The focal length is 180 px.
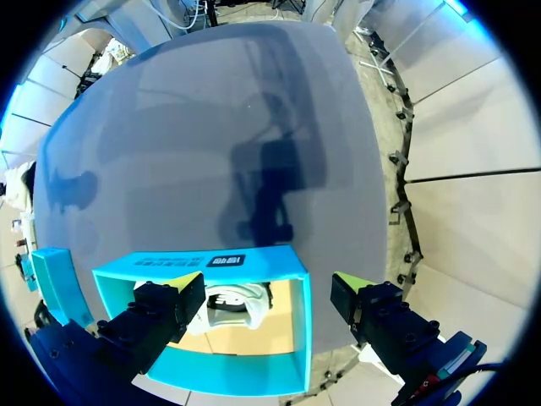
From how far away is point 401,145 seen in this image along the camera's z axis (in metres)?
1.154

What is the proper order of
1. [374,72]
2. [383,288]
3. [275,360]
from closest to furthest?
[383,288], [275,360], [374,72]

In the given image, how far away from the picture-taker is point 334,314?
349mm

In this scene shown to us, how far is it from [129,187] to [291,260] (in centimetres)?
38.5

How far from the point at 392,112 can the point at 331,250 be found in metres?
1.572

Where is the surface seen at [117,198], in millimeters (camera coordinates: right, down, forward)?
(-375, -21, 322)

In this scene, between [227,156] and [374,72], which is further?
[374,72]

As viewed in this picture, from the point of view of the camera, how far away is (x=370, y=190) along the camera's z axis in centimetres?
34.4

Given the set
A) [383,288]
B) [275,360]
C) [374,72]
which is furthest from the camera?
[374,72]

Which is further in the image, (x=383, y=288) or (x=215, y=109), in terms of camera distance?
(x=215, y=109)

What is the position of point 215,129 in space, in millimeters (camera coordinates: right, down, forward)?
(-110, -157, 328)

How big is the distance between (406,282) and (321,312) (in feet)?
4.766

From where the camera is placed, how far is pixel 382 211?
346 millimetres

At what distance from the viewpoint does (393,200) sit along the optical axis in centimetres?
115.0

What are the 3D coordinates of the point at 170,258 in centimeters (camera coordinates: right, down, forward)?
(-18.3, 9.5, 28.5)

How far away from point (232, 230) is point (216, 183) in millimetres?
95

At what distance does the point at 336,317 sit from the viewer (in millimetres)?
349

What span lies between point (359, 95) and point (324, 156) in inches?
8.24

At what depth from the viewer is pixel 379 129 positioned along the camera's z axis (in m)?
1.137

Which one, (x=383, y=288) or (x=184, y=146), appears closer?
(x=383, y=288)

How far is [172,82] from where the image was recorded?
320mm

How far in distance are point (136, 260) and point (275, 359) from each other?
1.276 ft

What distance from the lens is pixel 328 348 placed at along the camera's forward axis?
0.353 m
